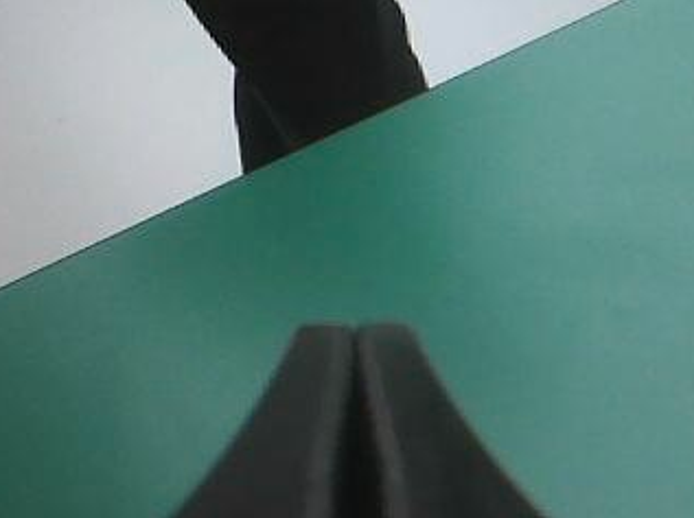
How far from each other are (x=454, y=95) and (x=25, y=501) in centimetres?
40.6

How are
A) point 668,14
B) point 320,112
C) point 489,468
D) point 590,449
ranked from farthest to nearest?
point 320,112, point 668,14, point 590,449, point 489,468

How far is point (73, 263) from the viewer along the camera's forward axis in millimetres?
765

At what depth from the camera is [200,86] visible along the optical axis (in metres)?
2.09

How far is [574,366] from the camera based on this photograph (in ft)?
2.13

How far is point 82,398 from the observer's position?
0.69 meters

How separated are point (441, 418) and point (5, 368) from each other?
2.172 feet

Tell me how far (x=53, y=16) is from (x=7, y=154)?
0.41 m

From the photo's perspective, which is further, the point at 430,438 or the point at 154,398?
the point at 154,398

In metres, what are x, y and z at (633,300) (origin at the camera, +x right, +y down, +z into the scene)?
(0.175, 0.025, 0.672)

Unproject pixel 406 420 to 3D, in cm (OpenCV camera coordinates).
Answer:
(0.5, 1.4, 9.6)

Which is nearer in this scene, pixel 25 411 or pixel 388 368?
pixel 388 368

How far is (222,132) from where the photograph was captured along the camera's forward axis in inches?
78.62

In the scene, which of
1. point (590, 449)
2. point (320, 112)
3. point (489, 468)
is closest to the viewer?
point (489, 468)

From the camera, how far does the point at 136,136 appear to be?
2030 mm

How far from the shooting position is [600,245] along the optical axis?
70.1 cm

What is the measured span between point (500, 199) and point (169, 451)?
10.63 inches

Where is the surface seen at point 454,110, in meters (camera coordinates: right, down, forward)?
(0.080, -0.111, 0.800)

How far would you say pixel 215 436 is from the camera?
66.0cm

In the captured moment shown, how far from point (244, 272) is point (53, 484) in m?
0.18

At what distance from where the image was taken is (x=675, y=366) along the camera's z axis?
640 mm

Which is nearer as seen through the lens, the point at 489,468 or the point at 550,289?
the point at 489,468

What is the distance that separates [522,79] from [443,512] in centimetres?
75.2
